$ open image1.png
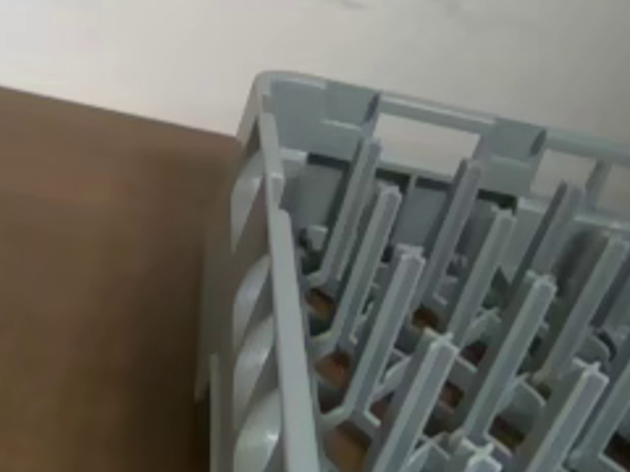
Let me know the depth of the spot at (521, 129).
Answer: 48.4 centimeters.
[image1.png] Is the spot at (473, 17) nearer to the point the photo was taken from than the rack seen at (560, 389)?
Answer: No.
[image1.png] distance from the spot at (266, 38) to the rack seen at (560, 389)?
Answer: 36.5 centimeters.
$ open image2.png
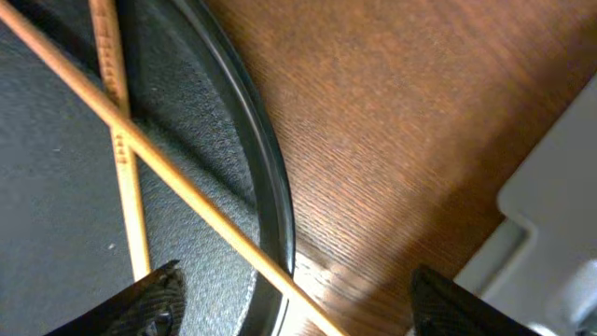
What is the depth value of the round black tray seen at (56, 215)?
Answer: 14.3 centimeters.
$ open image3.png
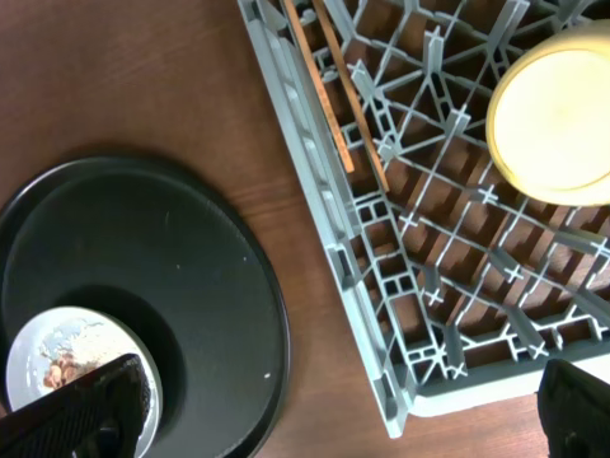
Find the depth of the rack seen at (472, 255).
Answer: 34.4 centimeters.
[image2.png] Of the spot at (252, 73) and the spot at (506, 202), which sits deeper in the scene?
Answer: The spot at (506, 202).
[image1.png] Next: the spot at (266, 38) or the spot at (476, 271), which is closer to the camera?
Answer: The spot at (476, 271).
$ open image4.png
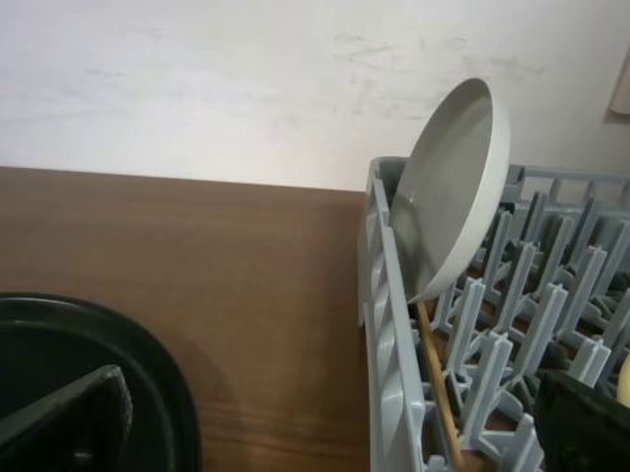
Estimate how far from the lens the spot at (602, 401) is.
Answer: 7.4 centimeters.
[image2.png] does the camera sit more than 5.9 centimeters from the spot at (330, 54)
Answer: Yes.
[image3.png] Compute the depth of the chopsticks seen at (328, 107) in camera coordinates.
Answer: 34.4 centimeters.
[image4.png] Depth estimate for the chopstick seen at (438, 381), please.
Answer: 28.9 centimeters.
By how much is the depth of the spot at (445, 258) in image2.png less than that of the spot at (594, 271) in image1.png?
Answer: 27.5 centimeters.
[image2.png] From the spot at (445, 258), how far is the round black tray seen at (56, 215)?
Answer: 22.3 centimeters.
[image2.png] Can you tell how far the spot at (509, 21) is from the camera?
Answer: 15.7 centimeters.
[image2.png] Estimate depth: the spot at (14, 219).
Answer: 14.0 centimeters.
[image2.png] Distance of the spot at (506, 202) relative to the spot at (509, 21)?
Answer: 10.3 centimeters.
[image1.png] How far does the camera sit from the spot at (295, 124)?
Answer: 46.3 centimeters.
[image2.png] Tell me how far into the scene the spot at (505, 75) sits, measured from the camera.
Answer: 16.6 centimeters.
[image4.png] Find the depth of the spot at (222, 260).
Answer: 45.5 centimeters.
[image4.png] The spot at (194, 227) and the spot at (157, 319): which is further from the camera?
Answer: The spot at (194, 227).
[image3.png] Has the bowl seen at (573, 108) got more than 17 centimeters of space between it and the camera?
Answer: Yes.
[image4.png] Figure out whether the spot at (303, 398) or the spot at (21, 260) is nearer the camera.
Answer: The spot at (303, 398).
